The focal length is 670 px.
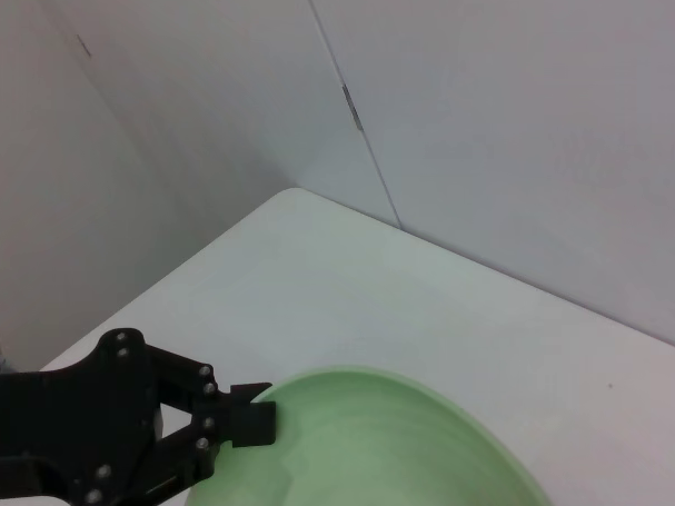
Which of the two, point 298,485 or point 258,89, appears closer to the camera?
point 298,485

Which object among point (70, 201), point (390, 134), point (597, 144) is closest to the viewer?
point (597, 144)

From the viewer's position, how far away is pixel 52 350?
4.825 ft

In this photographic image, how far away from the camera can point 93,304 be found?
1495 mm

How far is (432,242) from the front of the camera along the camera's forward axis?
25.71 inches

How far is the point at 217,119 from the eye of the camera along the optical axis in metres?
0.903

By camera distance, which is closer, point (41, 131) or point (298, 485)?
point (298, 485)

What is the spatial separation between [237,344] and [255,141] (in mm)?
306

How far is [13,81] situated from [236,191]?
515 millimetres

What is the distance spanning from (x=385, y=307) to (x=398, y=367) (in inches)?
2.94

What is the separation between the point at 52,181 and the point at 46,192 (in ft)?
0.085

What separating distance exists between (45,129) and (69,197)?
14.6 centimetres

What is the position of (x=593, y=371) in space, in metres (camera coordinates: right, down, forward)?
(0.179, 0.083, 0.475)

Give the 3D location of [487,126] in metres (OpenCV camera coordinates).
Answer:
(0.105, -0.089, 0.471)

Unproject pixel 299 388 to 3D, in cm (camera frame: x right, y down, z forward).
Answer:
(-1.5, 5.4, 27.0)

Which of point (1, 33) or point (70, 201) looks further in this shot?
point (70, 201)

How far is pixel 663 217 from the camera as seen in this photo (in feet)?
1.312

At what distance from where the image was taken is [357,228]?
28.25 inches

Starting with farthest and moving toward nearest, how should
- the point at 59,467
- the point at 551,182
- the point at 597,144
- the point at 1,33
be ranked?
the point at 1,33 > the point at 551,182 > the point at 597,144 > the point at 59,467

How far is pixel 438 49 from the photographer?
45.8 centimetres

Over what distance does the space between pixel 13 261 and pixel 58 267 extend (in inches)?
3.45

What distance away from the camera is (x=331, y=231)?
2.396 feet

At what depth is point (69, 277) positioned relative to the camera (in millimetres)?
1437
